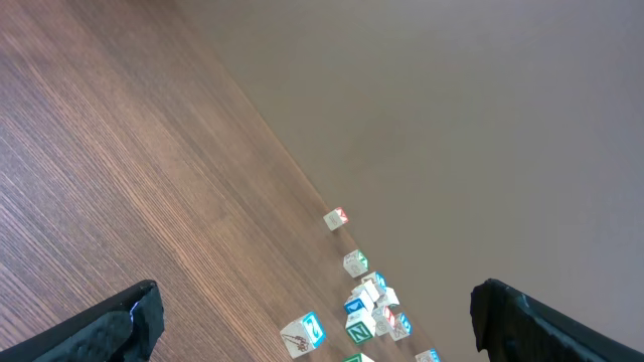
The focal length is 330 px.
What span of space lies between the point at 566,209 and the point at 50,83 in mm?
722

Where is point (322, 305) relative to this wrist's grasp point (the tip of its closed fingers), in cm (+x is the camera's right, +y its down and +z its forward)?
(0.0, 12.8, 33.1)

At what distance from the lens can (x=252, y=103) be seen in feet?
2.06

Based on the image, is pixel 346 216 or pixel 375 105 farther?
pixel 346 216

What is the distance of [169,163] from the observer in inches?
13.47

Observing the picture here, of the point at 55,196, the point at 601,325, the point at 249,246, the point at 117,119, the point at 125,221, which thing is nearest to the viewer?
the point at 55,196

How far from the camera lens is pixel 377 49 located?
0.56 m

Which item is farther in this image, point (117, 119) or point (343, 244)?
point (343, 244)

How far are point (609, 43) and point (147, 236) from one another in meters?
0.67

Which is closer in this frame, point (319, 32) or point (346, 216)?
point (319, 32)

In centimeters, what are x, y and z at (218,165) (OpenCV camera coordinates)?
(-13.2, -2.1, 41.5)

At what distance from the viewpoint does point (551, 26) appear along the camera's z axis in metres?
0.50

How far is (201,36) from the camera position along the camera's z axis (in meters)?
0.61

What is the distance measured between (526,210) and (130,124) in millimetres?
616

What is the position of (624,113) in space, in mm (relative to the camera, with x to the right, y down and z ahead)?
(470, -107, 504)

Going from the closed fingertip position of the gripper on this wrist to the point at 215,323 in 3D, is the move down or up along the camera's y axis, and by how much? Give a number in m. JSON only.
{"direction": "down", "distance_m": 0.087}

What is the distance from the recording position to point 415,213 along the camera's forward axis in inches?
24.43

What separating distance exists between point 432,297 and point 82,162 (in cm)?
62.6

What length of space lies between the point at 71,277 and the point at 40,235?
3.3cm

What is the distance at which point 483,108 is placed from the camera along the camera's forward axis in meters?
0.55

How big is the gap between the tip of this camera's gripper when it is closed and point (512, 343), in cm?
5.1

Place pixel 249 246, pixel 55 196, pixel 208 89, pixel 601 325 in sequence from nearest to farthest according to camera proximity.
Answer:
pixel 55 196 → pixel 249 246 → pixel 208 89 → pixel 601 325

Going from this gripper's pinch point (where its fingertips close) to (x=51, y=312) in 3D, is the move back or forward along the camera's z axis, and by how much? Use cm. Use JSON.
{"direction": "forward", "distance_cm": 9.3}

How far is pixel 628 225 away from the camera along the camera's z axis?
543mm

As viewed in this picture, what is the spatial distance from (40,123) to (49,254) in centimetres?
11.2

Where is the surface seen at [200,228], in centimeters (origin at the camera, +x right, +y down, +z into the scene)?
(-12.2, 4.7, 32.6)

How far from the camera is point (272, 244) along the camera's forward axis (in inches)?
16.23
